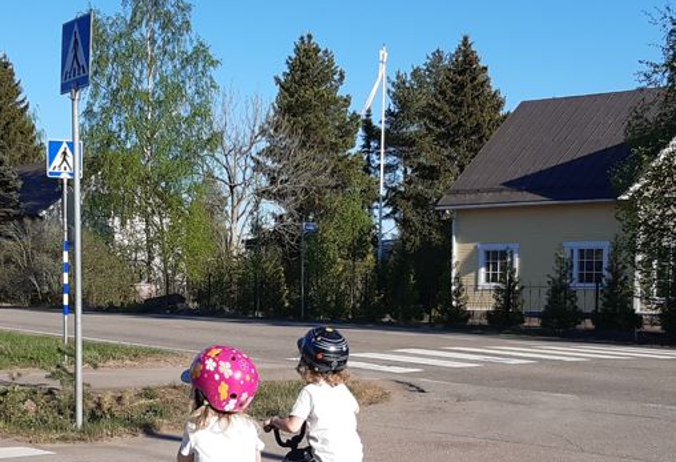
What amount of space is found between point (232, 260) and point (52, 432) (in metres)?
29.2

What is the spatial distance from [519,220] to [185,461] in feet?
114

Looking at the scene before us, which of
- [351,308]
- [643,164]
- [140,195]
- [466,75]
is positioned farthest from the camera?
[466,75]

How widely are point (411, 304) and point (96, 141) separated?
783 inches

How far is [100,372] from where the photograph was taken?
1787 centimetres

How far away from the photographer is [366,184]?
210ft

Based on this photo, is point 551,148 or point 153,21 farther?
point 153,21

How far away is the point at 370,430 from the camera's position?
12.7 meters

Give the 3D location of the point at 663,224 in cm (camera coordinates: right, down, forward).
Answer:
(739, -13, 2652)

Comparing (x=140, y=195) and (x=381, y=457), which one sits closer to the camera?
(x=381, y=457)

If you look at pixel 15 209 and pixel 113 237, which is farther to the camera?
pixel 15 209

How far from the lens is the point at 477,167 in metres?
41.5

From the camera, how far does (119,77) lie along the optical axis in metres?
48.9

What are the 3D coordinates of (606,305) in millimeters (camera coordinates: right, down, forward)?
(6933, 1941, 29981)

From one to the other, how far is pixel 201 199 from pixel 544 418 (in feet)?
122

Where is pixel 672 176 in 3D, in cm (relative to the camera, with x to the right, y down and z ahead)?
(744, -119, 2606)

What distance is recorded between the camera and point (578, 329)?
98.4 feet

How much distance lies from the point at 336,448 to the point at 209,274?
116 feet

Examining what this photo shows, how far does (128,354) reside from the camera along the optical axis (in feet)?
66.0

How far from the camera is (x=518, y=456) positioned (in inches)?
434

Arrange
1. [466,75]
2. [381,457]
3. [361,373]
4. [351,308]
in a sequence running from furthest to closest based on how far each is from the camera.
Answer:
[466,75] → [351,308] → [361,373] → [381,457]

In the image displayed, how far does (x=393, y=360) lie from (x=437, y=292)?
15.1 meters

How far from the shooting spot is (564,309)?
30627 mm
